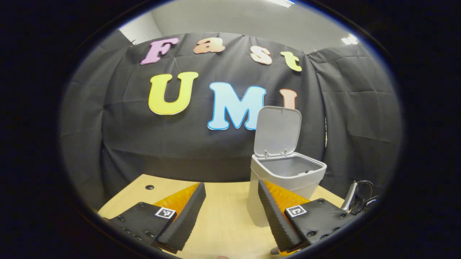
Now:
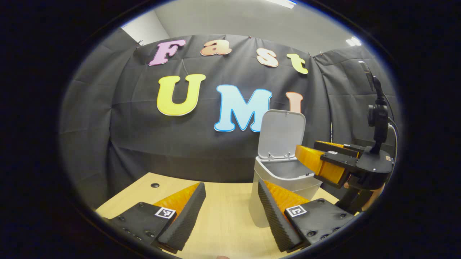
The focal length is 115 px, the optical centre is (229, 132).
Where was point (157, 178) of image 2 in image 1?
[152, 179]
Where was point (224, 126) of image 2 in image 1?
[218, 124]
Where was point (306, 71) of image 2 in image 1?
[300, 68]
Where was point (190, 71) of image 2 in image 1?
[182, 69]
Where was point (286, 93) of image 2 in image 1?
[280, 90]
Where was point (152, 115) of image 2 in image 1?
[144, 115]
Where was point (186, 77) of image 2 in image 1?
[179, 75]
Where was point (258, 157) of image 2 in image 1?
[254, 155]
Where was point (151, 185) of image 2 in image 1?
[145, 187]
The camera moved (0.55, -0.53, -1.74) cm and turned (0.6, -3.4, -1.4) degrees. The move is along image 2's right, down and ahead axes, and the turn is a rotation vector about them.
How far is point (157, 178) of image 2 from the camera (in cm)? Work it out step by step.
Same point in image 1: (152, 179)
Lens distortion: too large to triangulate
Depth by eye ≈ 64.4 cm
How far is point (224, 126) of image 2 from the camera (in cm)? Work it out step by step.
Same point in image 1: (218, 124)
Lens distortion: small
Corrected for the turn = (218, 124) rotated by (-0.6, 3.4, 1.4) degrees = (225, 125)
Disparity in x = 225 - 224 = 1 px, too small to triangulate
Depth by eye ≈ 73.0 cm
